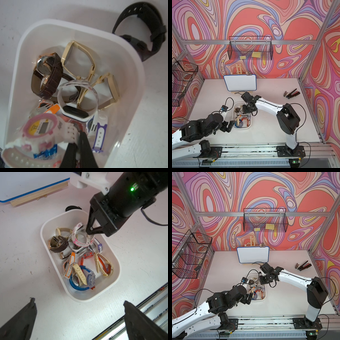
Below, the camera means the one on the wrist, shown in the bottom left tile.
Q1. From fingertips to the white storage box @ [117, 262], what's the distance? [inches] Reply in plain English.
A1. About 7.8 inches straight-line.

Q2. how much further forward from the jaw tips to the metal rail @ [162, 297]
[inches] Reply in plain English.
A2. About 5.8 inches.

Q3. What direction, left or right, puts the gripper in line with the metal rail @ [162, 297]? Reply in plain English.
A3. Easy: right.

